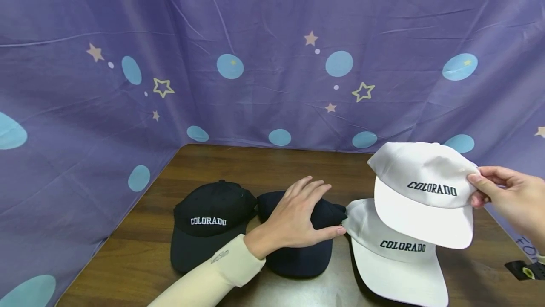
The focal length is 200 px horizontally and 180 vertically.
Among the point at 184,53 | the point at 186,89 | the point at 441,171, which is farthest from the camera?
the point at 186,89

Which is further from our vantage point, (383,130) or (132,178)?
(383,130)

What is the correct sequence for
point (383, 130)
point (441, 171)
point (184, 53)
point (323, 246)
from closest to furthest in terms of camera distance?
point (441, 171) → point (323, 246) → point (184, 53) → point (383, 130)

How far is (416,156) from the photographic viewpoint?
0.38m

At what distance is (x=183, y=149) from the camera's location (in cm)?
78.5

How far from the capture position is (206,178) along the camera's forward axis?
2.097ft

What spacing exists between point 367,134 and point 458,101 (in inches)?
10.17

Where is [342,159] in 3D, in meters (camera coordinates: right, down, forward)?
(0.242, 0.025, 0.768)

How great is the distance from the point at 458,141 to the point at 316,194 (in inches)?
23.84

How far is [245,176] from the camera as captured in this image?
0.65 m

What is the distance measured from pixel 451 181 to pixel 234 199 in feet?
1.43

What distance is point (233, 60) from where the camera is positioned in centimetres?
54.3

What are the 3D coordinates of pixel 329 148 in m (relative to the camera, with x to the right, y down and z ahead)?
(0.197, -0.023, 0.782)

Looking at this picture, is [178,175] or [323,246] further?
[178,175]

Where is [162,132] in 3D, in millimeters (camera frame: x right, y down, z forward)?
(-377, -76, 662)

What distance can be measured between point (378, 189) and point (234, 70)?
49.4 cm

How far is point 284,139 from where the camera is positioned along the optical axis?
0.76 m

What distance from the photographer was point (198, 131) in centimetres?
75.9

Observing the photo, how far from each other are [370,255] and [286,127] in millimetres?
480

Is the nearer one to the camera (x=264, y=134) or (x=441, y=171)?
(x=441, y=171)

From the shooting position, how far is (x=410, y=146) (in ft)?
1.27

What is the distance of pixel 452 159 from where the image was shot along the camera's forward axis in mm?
371

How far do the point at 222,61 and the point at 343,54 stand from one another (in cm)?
32.3
